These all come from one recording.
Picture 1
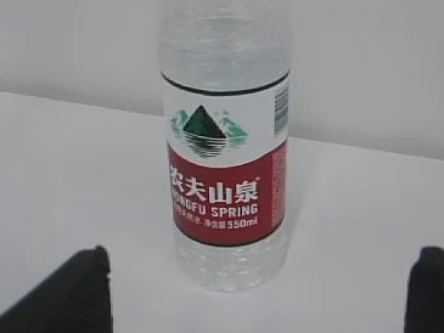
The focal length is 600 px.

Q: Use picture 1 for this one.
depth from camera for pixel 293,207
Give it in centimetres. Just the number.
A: 39.9
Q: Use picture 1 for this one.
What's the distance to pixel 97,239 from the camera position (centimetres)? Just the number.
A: 37.8
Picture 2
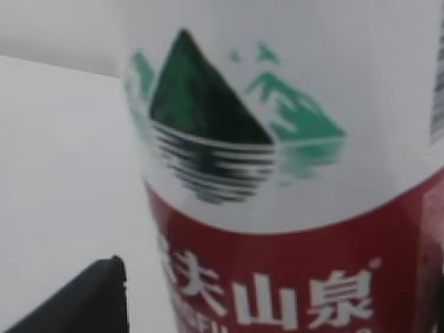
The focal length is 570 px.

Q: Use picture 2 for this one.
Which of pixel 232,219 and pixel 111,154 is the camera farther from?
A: pixel 111,154
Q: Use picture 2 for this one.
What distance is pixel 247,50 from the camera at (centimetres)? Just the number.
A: 7.5
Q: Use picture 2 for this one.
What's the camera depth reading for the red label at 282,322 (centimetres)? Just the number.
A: 10.1
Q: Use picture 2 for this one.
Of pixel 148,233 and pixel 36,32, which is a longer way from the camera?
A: pixel 36,32
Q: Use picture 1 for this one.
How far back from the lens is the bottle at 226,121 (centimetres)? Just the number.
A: 27.1
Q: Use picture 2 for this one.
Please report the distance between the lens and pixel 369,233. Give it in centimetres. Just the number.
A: 9.0
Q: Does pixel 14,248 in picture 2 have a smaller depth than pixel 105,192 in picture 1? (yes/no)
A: yes
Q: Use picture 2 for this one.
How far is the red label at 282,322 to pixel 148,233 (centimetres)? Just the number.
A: 14.1
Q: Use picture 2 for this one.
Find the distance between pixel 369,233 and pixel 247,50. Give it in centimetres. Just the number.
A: 3.6
